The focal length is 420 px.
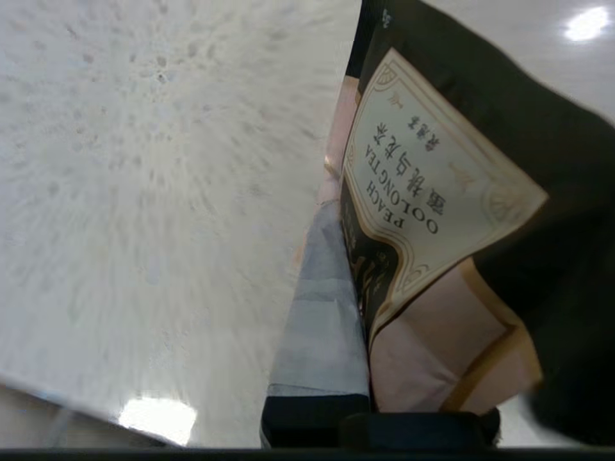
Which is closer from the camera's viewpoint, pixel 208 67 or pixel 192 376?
pixel 208 67

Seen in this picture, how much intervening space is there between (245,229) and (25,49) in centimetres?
9.4

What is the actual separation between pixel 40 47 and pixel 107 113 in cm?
2.8

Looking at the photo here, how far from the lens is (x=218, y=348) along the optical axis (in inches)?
7.37

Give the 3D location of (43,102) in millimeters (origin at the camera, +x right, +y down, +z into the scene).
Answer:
(-91, -44, 146)

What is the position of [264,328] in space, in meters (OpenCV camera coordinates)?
(-0.018, 0.043, 0.183)

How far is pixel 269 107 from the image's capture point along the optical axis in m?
0.146

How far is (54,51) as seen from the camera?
0.459 feet

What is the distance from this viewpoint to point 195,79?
143 mm

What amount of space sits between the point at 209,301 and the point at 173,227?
36mm

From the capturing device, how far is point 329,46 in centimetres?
13.8

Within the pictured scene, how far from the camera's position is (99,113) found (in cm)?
14.8

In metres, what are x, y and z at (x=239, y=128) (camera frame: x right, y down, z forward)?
(-0.024, -0.036, 0.149)

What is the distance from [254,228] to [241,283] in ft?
0.084

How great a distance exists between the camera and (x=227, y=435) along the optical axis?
208mm

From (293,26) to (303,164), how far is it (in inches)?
1.79

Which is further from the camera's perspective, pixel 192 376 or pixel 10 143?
pixel 192 376

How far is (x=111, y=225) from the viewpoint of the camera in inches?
6.47

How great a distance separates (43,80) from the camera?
14.4 centimetres

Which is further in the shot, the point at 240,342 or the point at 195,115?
the point at 240,342

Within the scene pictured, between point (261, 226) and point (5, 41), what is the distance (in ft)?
0.342
